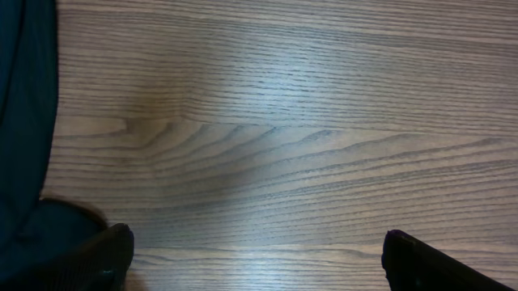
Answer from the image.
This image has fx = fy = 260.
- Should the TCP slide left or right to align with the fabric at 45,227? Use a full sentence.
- With respect to the fingers, the fabric at 45,227 is located on the left.
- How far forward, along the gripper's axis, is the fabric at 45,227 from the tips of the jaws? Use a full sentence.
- Moving straight along its axis, the tool tip reaches the level of the fabric at 45,227 after 10 centimeters.
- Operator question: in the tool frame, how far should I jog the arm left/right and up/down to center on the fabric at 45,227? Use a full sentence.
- Aligning the claw with the fabric at 45,227 in the gripper's own frame takes 18 centimeters to the left and 9 centimeters down.
